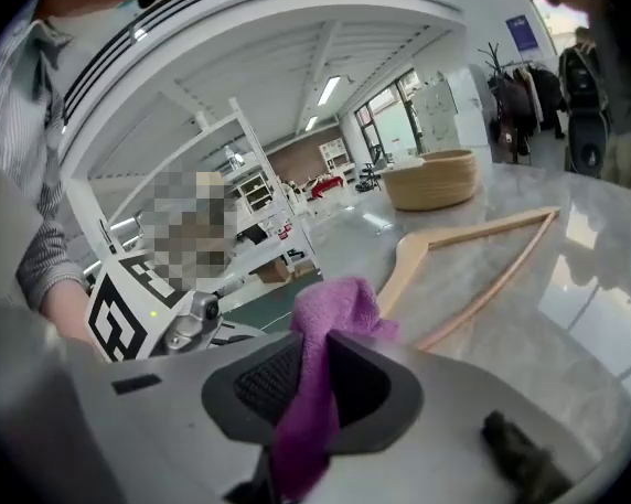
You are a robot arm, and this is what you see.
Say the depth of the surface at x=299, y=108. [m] about 3.51 m
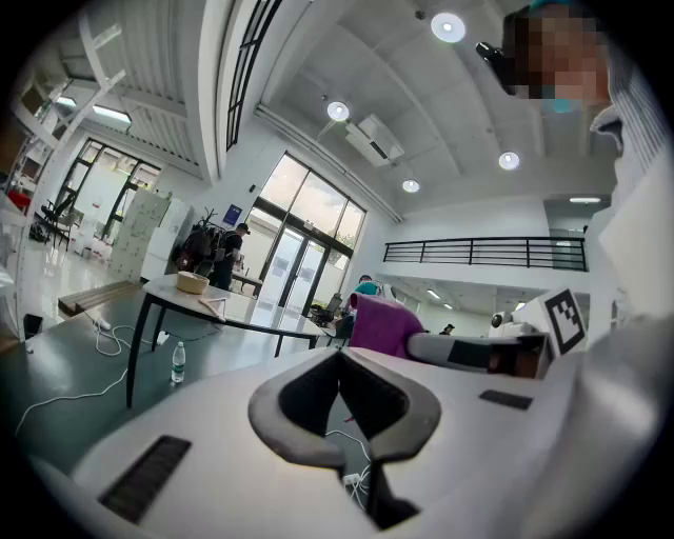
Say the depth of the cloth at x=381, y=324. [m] about 0.15 m
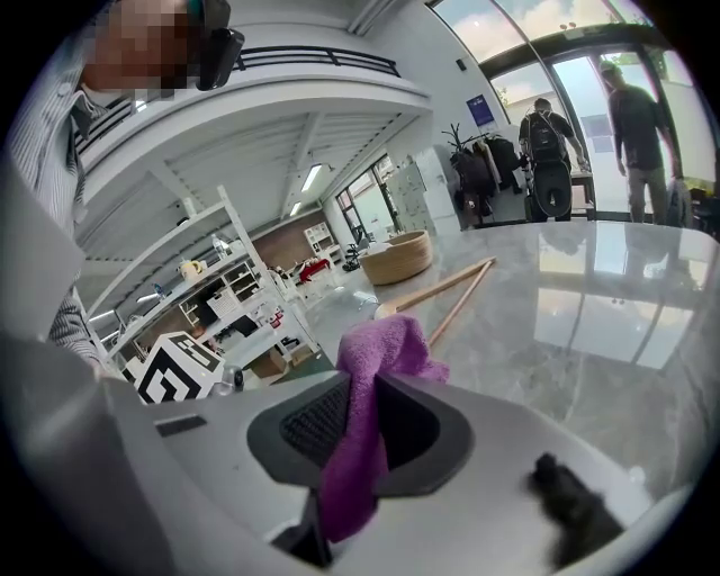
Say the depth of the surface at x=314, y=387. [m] about 0.08 m
